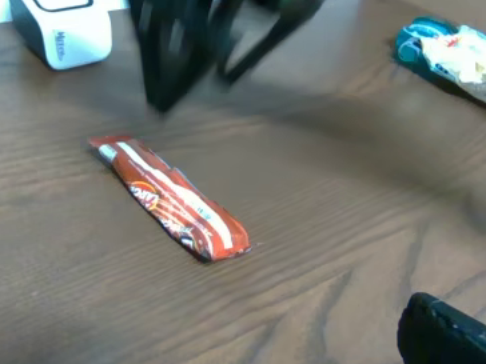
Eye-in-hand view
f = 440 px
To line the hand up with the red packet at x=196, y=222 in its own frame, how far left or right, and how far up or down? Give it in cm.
Right: 0.5 centimetres and down: 11.2 centimetres.
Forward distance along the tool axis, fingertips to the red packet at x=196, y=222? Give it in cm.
20.4 centimetres.
